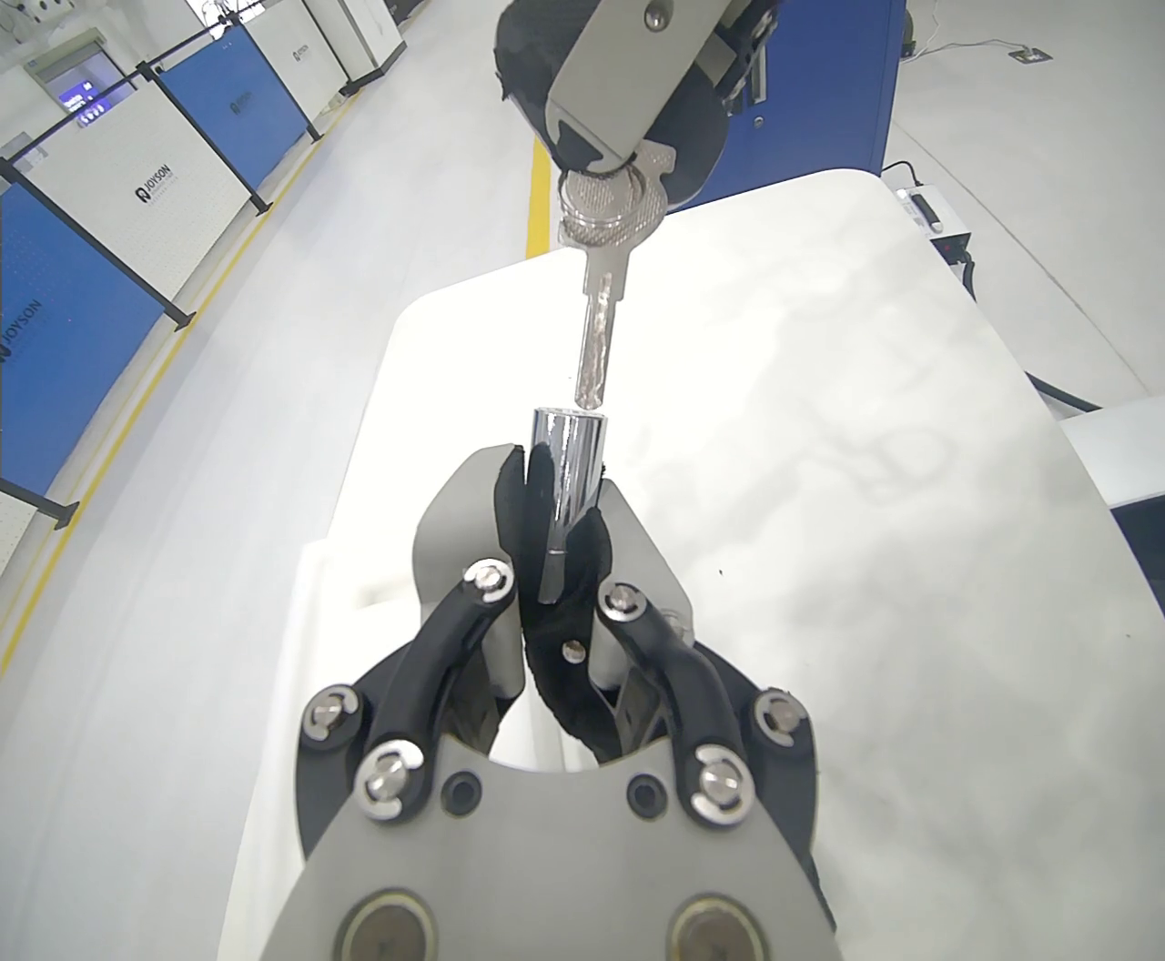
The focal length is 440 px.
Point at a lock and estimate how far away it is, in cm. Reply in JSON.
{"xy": [569, 447], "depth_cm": 10.6}
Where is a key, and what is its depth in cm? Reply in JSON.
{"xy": [601, 300], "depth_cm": 10.6}
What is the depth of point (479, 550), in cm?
9.2
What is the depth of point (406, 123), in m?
3.28
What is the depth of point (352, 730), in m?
0.07
